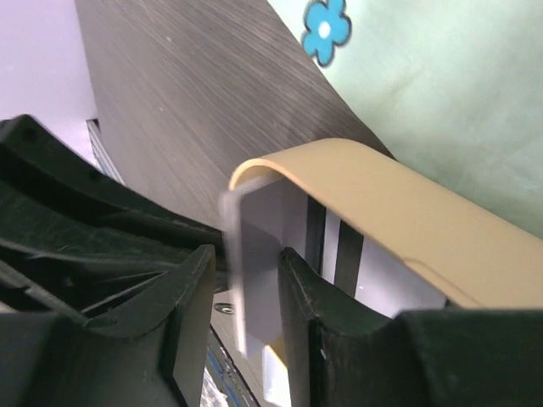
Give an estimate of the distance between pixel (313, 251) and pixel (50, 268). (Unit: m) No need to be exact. 0.11
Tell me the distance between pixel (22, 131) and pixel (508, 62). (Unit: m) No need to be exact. 0.17
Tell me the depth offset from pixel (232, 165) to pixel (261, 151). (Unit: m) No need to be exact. -0.04
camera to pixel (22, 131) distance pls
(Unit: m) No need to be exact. 0.15
